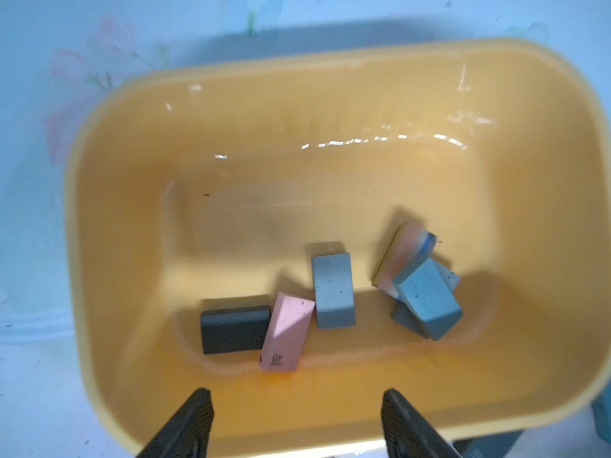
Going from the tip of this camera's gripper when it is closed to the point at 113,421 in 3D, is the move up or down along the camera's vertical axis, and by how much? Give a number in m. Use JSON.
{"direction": "down", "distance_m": 0.022}

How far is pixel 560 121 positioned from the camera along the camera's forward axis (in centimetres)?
12.8

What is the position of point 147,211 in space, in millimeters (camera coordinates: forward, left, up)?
(154, 96, 10)

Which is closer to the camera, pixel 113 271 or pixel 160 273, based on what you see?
pixel 113 271

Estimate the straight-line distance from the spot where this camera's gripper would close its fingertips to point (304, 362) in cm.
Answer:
7.6

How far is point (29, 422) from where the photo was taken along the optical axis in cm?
16.1

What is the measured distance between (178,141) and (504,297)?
0.733 ft

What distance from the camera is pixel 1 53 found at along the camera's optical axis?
6.69 inches

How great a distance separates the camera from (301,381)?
0.153 meters

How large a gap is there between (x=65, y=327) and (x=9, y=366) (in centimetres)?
4.4

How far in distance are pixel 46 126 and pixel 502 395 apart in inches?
12.21

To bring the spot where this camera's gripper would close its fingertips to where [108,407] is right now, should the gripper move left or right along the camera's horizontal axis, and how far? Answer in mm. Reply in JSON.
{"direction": "left", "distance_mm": 82}

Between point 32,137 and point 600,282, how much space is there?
33.1 cm

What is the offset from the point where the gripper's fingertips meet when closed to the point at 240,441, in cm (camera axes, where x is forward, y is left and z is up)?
(2.3, 2.8, -3.9)

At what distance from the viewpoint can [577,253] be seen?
0.130 m

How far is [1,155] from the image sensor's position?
0.167m

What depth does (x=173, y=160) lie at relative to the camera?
15.5 centimetres

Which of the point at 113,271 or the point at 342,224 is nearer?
the point at 113,271

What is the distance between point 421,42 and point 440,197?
3.98 inches

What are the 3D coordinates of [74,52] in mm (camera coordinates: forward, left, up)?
(172, 154, 110)

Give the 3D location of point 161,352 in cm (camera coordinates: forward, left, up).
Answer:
(15.4, 8.9, -7.2)

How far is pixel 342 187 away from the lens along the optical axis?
0.171m

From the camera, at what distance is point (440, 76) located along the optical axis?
0.127 m

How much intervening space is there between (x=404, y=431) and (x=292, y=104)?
135 millimetres
